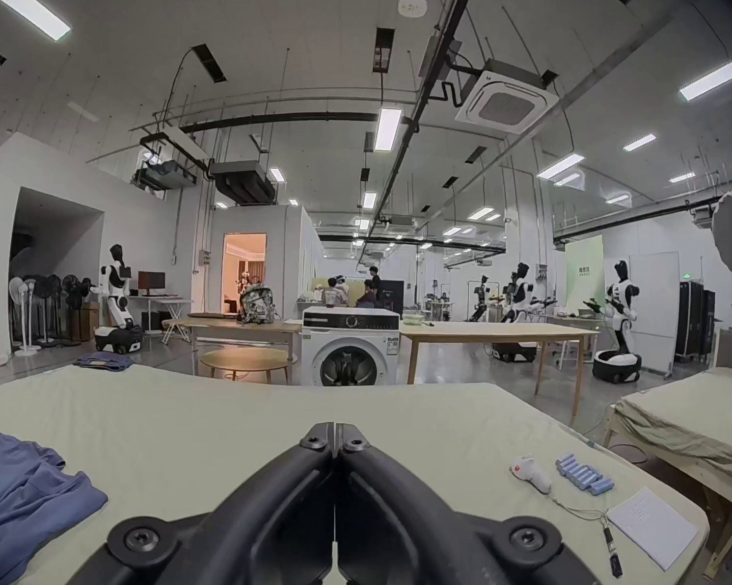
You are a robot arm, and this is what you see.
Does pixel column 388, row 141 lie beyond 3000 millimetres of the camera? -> Yes.
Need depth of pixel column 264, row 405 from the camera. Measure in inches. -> Roughly 34.2 inches.
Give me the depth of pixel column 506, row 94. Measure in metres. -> Roughly 2.454 metres.
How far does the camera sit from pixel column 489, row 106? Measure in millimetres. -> Roughly 2749 millimetres.
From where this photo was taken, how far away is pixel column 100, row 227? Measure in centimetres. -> Roughly 338.6 centimetres.
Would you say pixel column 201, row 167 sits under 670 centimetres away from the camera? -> Yes.
